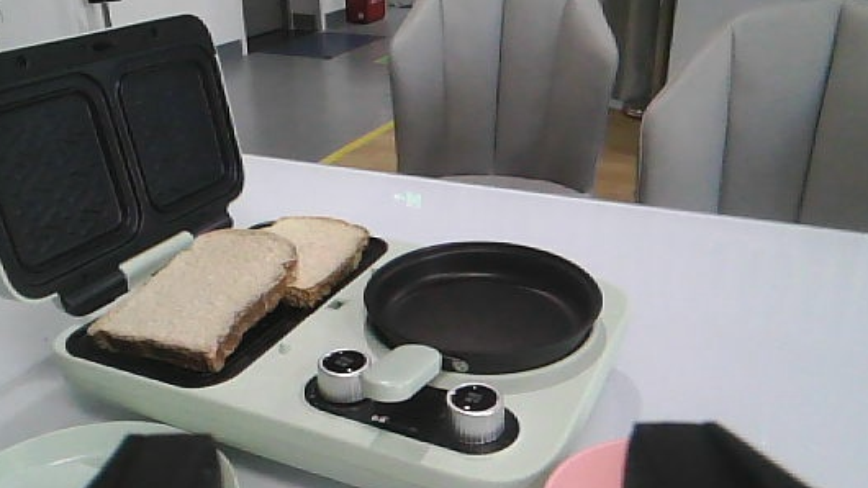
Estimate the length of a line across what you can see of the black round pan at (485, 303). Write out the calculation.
Actual size: about 15.7 cm
Opposite edges: (366, 308), (601, 308)
Size in the image = 601 - 366 = 235 px
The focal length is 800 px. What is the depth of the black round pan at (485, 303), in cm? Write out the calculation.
Distance = focal length * actual size / size in the image = 800 * 15.7 / 235 = 53.4 cm
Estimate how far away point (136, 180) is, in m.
0.64
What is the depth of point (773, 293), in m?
0.72
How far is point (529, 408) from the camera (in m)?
0.47
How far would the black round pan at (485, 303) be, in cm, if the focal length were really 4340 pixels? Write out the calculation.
Distance = focal length * actual size / size in the image = 4340 * 15.7 / 235 = 289.9 cm
